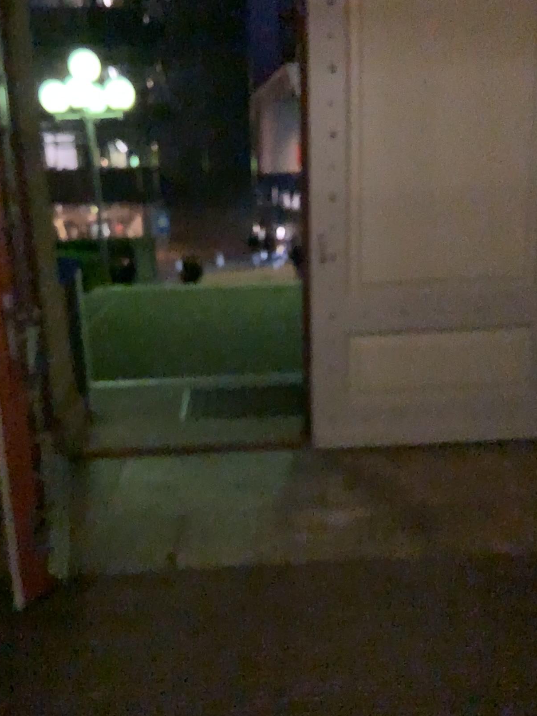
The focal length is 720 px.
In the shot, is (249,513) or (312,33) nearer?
(249,513)

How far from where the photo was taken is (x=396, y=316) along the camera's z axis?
3909mm

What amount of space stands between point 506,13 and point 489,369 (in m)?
1.80

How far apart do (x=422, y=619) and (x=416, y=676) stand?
29cm

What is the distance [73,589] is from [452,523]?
5.31ft

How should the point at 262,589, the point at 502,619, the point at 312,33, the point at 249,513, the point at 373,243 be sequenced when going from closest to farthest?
the point at 502,619 → the point at 262,589 → the point at 249,513 → the point at 312,33 → the point at 373,243

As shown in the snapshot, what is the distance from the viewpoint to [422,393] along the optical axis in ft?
13.2

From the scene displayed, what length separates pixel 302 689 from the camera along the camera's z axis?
218 centimetres

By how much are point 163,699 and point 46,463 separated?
1.87 m

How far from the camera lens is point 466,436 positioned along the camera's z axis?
4070mm

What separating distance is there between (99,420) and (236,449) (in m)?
1.04

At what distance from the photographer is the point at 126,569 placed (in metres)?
2.85

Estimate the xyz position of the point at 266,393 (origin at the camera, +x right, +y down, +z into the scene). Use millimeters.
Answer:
(-15, 240, 4894)

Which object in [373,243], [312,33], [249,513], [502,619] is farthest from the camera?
[373,243]

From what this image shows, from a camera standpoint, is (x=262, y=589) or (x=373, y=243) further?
(x=373, y=243)

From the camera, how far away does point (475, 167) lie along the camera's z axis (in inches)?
147

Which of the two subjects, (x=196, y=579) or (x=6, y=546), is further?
(x=196, y=579)

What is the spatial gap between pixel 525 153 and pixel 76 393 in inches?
113

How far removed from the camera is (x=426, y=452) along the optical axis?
3970 mm

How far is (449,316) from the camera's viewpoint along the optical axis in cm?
392

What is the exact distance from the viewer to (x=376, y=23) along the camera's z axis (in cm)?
356

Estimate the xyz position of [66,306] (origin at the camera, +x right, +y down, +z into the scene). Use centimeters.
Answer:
(-120, -30, 427)

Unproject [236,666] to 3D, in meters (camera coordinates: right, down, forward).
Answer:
(-0.10, 0.98, 2.29)
